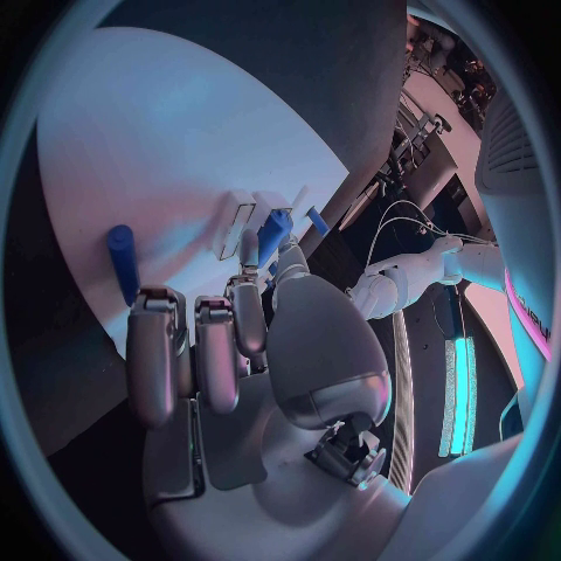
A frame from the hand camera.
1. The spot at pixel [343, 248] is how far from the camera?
235.5 cm
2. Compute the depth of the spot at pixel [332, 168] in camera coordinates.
20.5 cm
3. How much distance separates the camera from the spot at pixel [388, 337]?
214.4 cm
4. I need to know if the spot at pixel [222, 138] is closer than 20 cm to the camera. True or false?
true
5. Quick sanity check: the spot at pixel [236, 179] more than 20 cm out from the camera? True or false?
false
